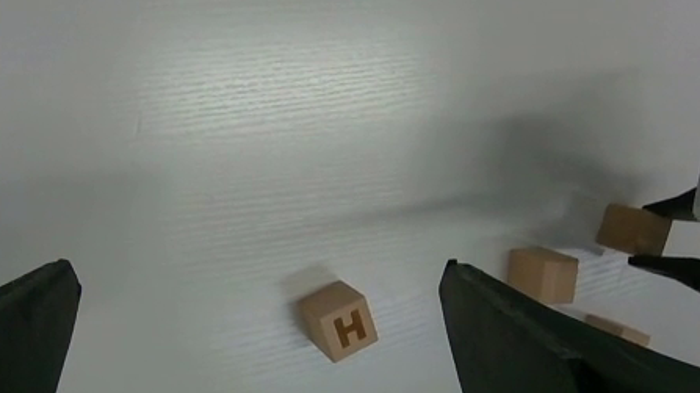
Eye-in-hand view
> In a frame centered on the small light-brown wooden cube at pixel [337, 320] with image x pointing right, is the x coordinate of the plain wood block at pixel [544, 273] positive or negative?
positive
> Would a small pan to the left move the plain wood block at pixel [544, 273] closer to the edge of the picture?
yes
